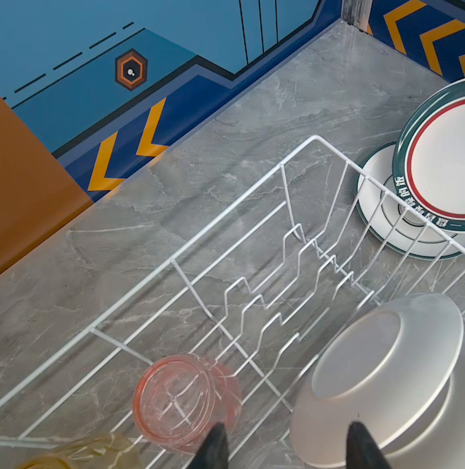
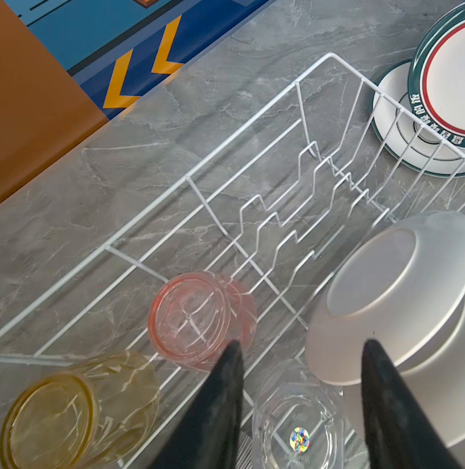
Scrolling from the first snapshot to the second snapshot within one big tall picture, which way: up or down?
down
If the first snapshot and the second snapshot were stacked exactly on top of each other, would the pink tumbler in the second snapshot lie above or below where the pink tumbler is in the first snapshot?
above
